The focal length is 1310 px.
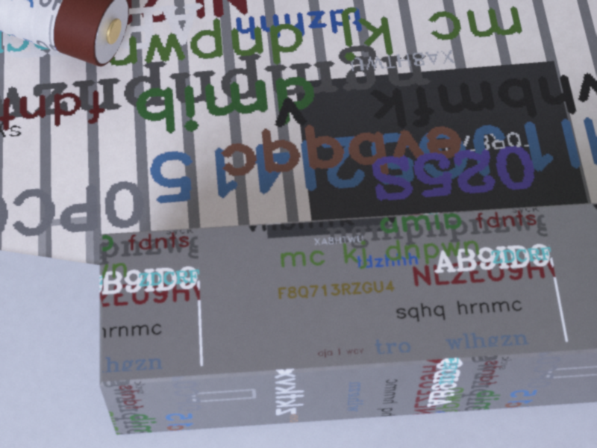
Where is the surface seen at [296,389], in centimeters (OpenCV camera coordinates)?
(-0.1, 4.6, 36.7)

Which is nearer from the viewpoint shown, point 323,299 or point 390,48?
point 323,299

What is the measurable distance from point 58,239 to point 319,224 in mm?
94

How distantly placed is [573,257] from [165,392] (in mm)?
121

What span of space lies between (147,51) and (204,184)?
59 millimetres

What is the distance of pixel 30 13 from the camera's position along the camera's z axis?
0.44 m

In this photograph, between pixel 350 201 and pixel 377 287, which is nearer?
pixel 377 287

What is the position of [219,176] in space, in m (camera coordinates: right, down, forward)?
(-0.026, -0.016, 0.433)

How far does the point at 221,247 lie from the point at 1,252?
0.09 meters

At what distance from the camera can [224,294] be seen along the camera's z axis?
14.47 inches

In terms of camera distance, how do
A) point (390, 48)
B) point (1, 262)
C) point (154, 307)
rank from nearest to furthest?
point (154, 307) → point (1, 262) → point (390, 48)

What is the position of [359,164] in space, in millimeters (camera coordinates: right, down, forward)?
(20, -20, 436)

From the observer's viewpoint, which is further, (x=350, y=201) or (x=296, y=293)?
(x=350, y=201)

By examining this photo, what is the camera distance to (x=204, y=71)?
0.45 m

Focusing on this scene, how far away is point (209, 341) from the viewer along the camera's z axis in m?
0.36

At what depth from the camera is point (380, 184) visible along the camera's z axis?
432mm

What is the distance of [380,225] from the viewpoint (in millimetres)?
379

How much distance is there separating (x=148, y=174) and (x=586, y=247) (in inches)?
5.76

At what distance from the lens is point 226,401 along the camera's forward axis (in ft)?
1.22

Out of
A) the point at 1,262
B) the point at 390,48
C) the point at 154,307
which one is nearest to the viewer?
the point at 154,307

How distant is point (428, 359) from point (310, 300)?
0.120 ft

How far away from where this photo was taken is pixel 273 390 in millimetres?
367

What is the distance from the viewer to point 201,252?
374 millimetres
